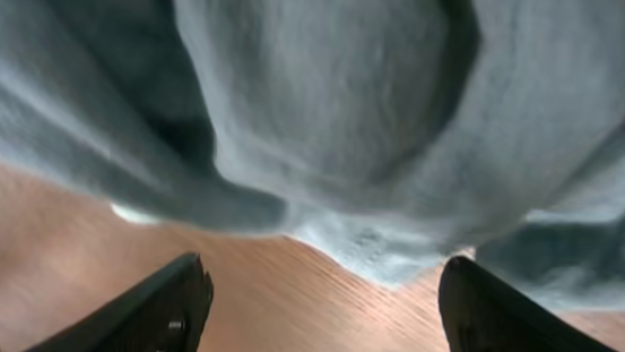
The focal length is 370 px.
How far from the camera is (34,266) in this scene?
0.183 m

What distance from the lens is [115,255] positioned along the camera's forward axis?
0.164m

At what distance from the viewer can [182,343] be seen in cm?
9.4

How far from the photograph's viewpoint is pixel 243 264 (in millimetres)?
146

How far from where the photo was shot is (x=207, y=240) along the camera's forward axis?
0.146m

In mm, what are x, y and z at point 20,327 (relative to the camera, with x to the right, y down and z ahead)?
(-167, 87, 213)

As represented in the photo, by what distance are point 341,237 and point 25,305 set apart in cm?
19.4

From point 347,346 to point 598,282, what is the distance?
94 millimetres

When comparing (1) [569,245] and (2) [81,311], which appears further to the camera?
(2) [81,311]

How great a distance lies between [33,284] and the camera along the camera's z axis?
0.191 metres

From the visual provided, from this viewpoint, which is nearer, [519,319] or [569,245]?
[519,319]

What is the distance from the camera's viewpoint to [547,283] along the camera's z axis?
10.2 cm

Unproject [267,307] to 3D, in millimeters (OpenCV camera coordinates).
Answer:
(-19, 55, 154)

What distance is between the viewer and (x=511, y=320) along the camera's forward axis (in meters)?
0.071

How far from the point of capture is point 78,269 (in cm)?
17.6

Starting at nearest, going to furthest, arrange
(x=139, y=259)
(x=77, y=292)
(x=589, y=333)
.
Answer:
(x=589, y=333) → (x=139, y=259) → (x=77, y=292)

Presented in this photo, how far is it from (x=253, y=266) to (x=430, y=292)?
0.067m

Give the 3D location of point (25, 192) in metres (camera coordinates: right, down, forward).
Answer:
(-0.124, 0.007, 0.161)

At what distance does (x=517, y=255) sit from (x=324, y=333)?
0.274 feet

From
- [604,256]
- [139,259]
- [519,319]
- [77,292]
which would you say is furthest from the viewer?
[77,292]

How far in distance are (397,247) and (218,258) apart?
2.95 inches

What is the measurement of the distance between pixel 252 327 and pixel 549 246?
12.1 centimetres

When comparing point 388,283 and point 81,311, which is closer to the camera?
point 388,283
